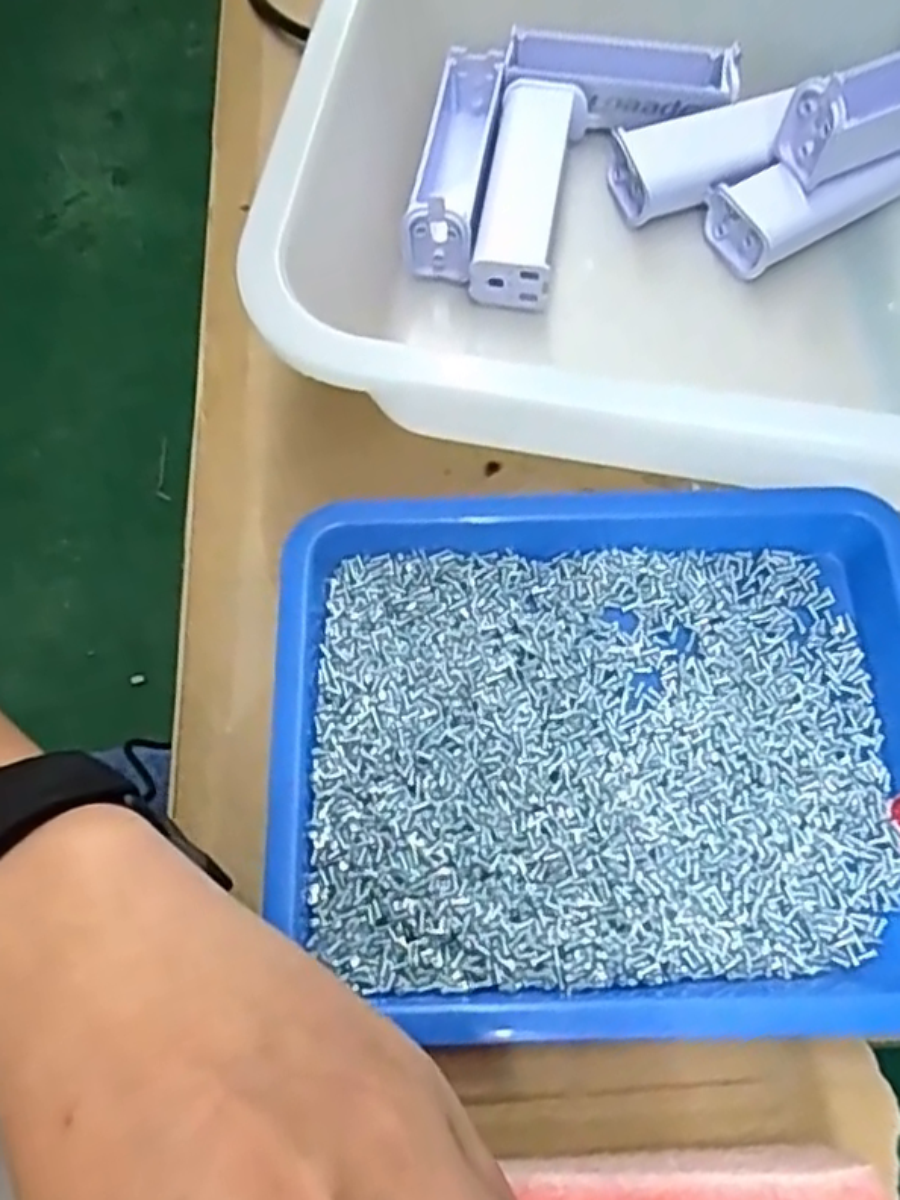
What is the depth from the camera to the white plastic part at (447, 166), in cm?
39.2
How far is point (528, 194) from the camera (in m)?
0.37
